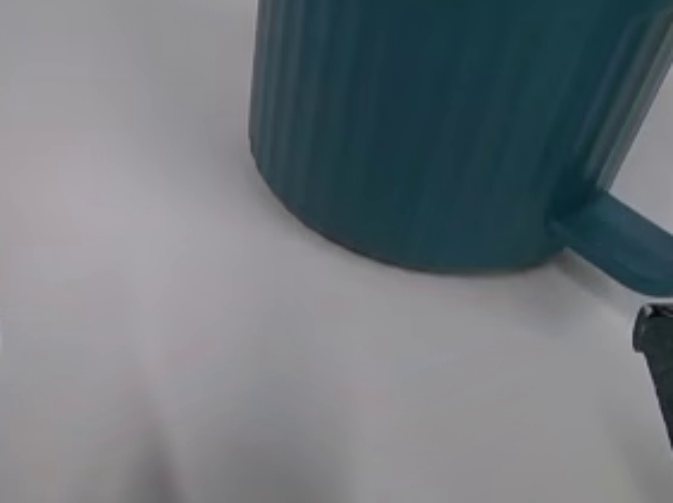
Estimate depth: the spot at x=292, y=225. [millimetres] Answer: 178
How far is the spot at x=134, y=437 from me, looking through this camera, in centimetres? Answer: 13.6
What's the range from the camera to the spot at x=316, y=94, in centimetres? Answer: 16.4
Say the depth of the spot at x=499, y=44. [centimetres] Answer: 14.2
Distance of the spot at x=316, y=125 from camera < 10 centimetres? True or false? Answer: false
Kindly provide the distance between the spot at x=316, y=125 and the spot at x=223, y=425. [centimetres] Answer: 5.7
